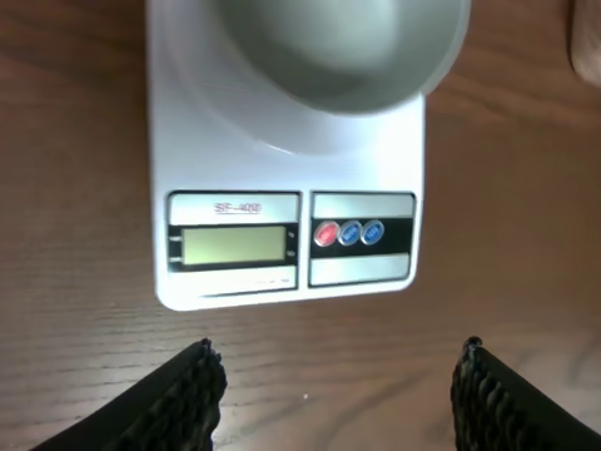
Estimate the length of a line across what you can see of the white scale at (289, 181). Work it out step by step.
Physical span ≈ 14.9 cm
Edge pixels: (152, 155), (422, 150)
Span in pixels = √((422 − 152)² + (155 − 150)²) = 270 px
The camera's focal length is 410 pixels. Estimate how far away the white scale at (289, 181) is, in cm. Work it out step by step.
Distance from the camera = focal length × physical span / span in pixels = 410 × 14.9 / 270 = 22.6 cm
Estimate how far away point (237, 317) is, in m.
0.231
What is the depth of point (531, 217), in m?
0.319
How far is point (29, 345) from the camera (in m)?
0.192
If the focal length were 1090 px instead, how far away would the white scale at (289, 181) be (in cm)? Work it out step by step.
Distance from the camera = focal length × physical span / span in pixels = 1090 × 14.9 / 270 = 60.2 cm
